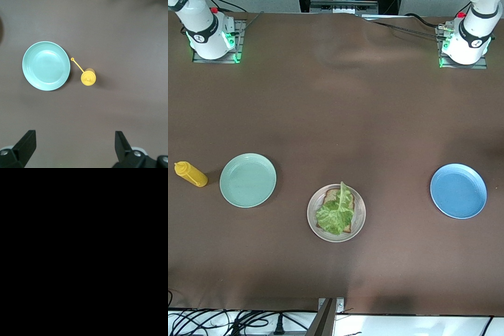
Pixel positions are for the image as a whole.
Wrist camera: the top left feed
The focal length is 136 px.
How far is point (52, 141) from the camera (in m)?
0.630
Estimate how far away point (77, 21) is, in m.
0.534
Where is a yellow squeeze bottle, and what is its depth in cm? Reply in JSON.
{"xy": [88, 77], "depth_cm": 42.1}
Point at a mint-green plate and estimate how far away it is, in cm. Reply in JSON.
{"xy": [46, 65], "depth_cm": 56.4}
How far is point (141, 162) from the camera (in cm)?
9.5
